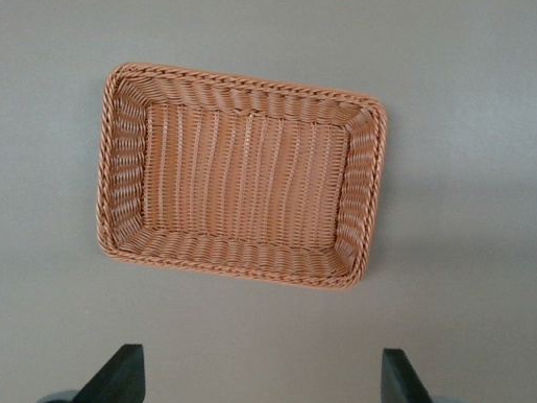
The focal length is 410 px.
Q1. Report the basket at 236,175's offset above or below the gripper's aim line in the end effector's frame. [mm]
A1. Up by 84 millimeters.

Q2. Lateral shift needed to align the end effector with the basket at 236,175, in mm?
A2. Left by 63 millimeters.

Q3. Along the approach vector, what's the offset from the TCP to the basket at 236,175, in mm?
A3. Around 399 millimeters.

